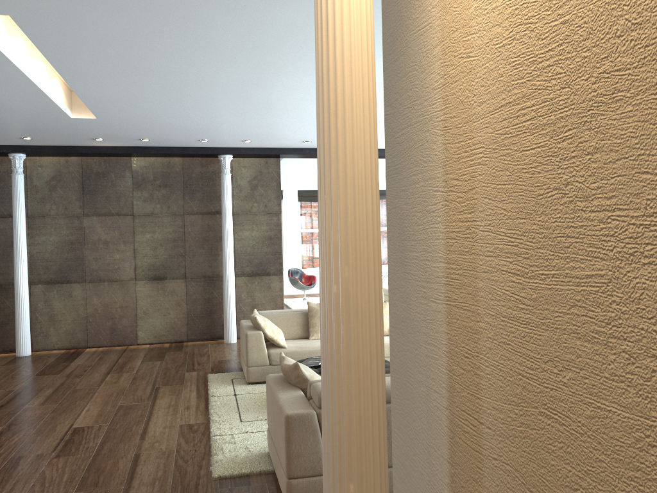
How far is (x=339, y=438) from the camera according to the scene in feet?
4.79

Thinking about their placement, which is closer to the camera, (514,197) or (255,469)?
(514,197)

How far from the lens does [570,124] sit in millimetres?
1029

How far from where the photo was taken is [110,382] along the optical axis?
21.2 feet

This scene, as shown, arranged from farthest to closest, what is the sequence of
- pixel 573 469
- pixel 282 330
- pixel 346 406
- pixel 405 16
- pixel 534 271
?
pixel 282 330 → pixel 405 16 → pixel 346 406 → pixel 534 271 → pixel 573 469

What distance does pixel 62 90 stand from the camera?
19.6 feet

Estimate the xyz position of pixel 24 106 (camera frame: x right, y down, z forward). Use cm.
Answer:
(-311, -143, 582)

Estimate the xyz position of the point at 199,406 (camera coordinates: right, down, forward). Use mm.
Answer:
(-1234, 1528, 5433)

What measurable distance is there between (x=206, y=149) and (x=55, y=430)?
190 inches

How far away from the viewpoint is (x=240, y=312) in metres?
9.12

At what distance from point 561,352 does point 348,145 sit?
71 centimetres

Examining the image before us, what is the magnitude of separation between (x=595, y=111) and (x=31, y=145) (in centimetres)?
855

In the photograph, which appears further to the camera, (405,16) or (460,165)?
(405,16)

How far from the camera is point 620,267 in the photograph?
0.91m

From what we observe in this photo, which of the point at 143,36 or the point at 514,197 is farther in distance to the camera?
the point at 143,36

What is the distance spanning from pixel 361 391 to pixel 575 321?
602mm

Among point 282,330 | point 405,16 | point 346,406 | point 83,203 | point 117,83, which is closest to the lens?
point 346,406

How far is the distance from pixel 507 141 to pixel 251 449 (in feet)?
11.8

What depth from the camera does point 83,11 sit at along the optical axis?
3.49 meters

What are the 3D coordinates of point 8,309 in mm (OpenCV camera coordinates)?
(-4714, 922, 8386)

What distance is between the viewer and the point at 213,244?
9022 millimetres

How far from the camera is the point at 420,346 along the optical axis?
5.82ft

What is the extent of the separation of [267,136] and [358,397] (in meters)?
6.70
